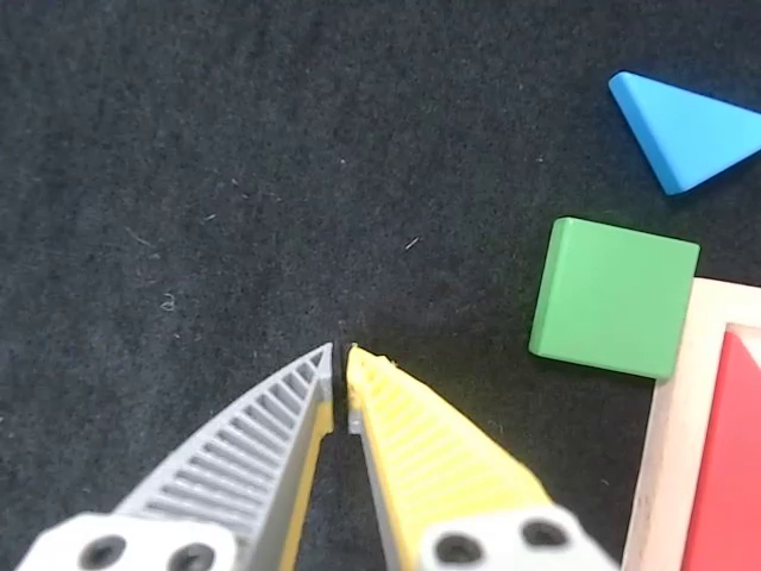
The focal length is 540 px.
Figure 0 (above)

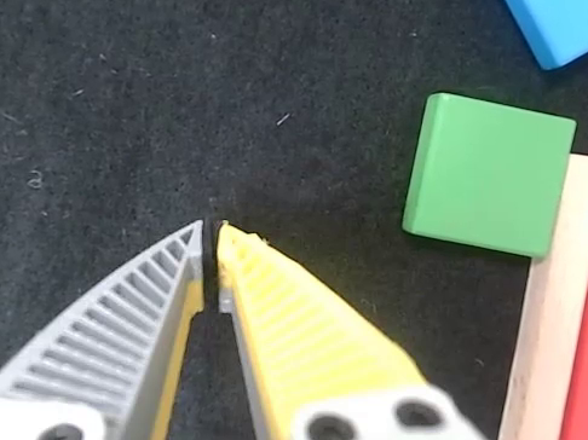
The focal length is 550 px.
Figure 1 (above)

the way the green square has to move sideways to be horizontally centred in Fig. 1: left.
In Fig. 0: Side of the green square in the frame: right.
